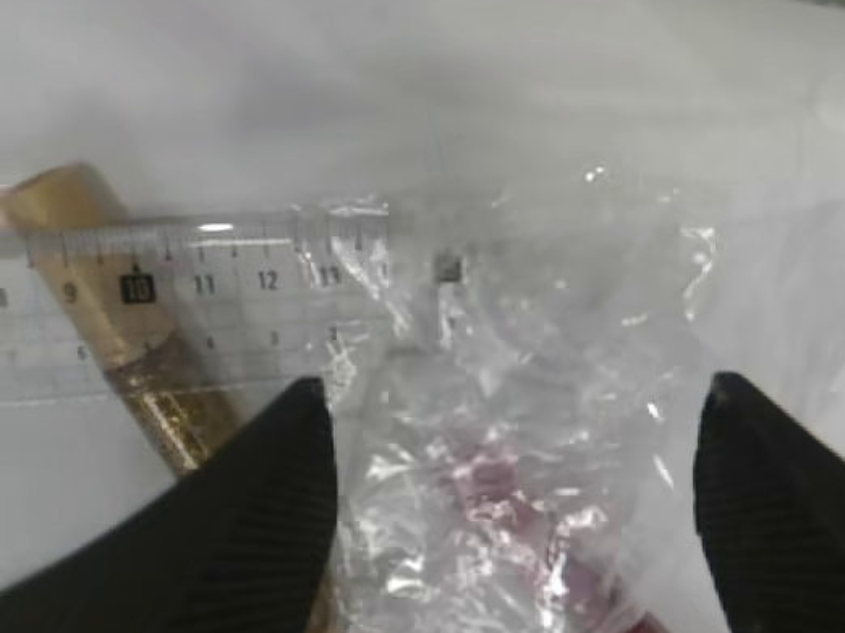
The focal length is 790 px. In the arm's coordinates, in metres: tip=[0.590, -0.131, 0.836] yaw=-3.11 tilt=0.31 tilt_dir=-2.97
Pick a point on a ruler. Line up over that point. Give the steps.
Ruler: at (178, 298)
Where the gripper would land: (471, 328)
Error right in the picture ≈ -0.047 m
Error up in the picture ≈ 0.009 m
Picture right, in the arm's axes = (cos(yaw), sin(yaw)) = (cos(-3.11), sin(-3.11)) = (-1.000, -0.032)
Picture up, in the arm's axes = (-sin(yaw), cos(yaw)) = (0.032, -1.000)
Move = error right · picture right + error up · picture up = -0.047 · (-1.000, -0.032) + 0.009 · (0.032, -1.000) = (0.047, -0.007) m
New position = tip + move = (0.590, -0.131) + (0.047, -0.007) = (0.637, -0.138) m
Distance to move = √(0.047² + (-0.007)²) = 0.048 m
Lined up already (within 0.02 m)? 0.048 ≥ 0.02, so no
